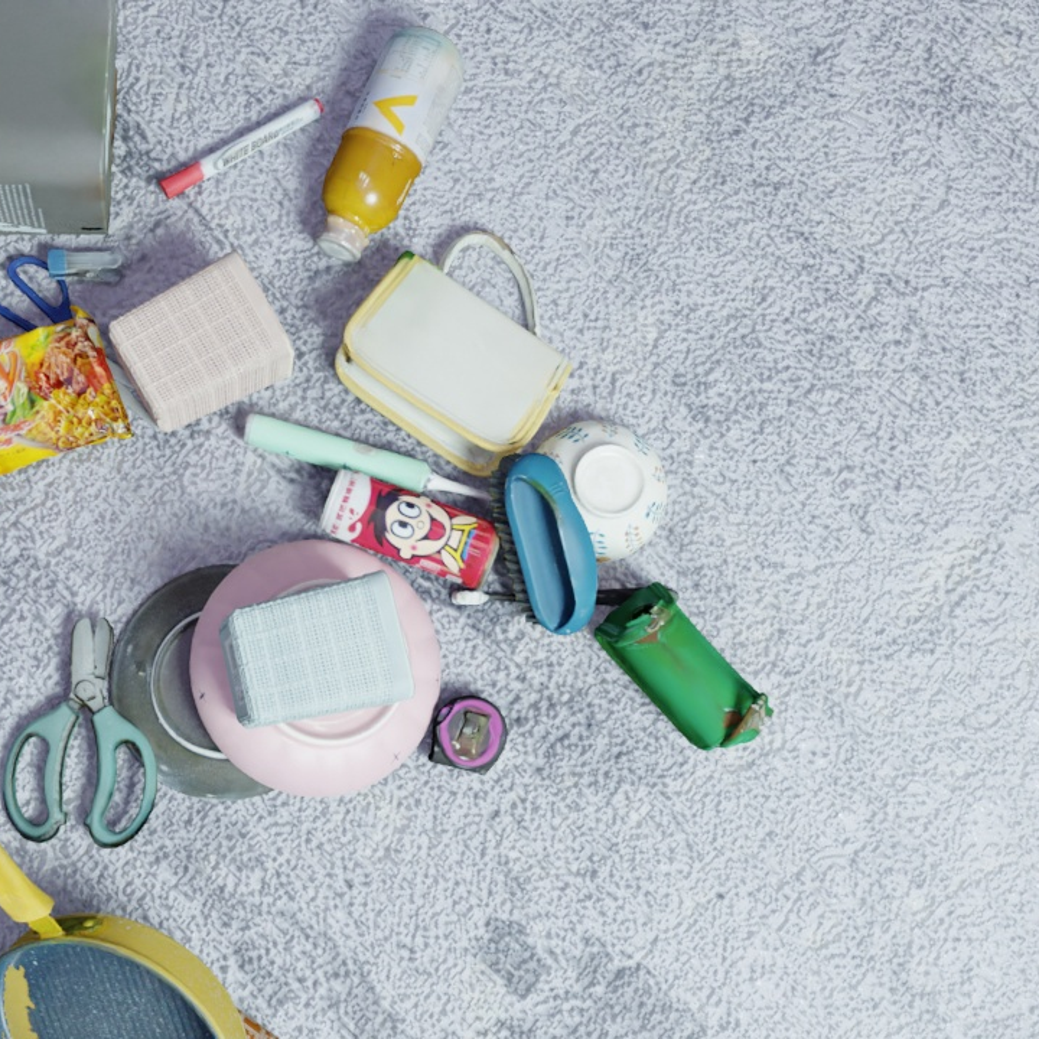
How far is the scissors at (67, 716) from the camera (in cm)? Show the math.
Edge pixels: (99, 618), (100, 846)
Real size across the view ~ 16.8 cm
Size in pixels = sqrt((100 - 99)**2 + (846 - 618)**2) = 228 px
Focal length ~ 1320 px
Distance from the camera = focal length * real size / size in pixels = 1320 * 16.8 / 228 = 97.3 cm
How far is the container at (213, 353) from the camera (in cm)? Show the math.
Edge pixels: (136, 389), (275, 311)
Real size across the view ~ 11.9 cm
Size in pixels = sqrt((275 - 136)**2 + (389 - 311)**2) = 159 px
Distance from the camera = focal length * real size / size in pixels = 1320 * 11.9 / 159 = 98.8 cm
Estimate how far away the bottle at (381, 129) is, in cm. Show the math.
Edge pixels: (439, 32), (331, 257)
Real size across the view ~ 19.6 cm
Size in pixels = sqrt((439 - 331)**2 + (257 - 32)**2) = 250 px
Distance from the camera = focal length * real size / size in pixels = 1320 * 19.6 / 250 = 103.5 cm
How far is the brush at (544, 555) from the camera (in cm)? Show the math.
Edge pixels: (529, 453), (575, 632)
Real size across the view ~ 13.5 cm
Size in pixels = sqrt((575 - 529)**2 + (632 - 453)**2) = 185 px
Distance from the camera = focal length * real size / size in pixels = 1320 * 13.5 / 185 = 96.3 cm
